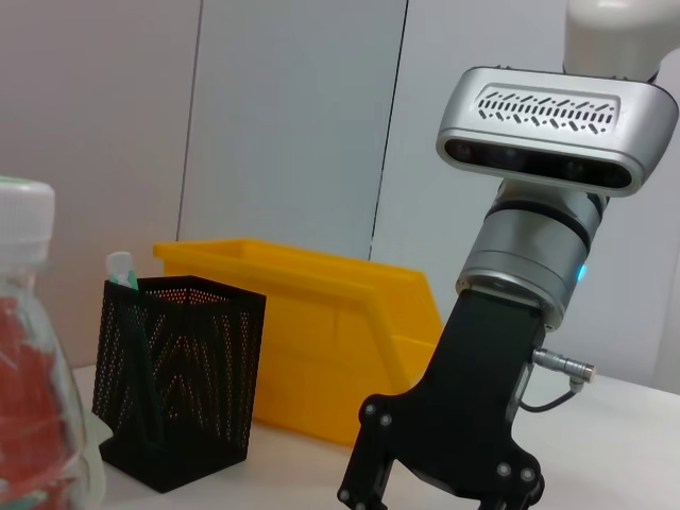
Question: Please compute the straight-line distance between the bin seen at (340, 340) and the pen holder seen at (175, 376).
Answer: 5.1 inches

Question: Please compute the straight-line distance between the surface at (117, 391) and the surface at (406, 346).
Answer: 10.2 inches

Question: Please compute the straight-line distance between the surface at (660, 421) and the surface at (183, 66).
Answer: 22.5 inches

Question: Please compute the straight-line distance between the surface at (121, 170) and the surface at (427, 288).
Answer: 11.2 inches

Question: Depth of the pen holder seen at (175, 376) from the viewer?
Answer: 14.4 inches

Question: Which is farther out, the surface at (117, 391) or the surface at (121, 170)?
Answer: The surface at (121, 170)

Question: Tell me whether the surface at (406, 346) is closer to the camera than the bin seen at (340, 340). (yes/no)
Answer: No

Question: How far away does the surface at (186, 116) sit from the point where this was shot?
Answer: 24.1 inches

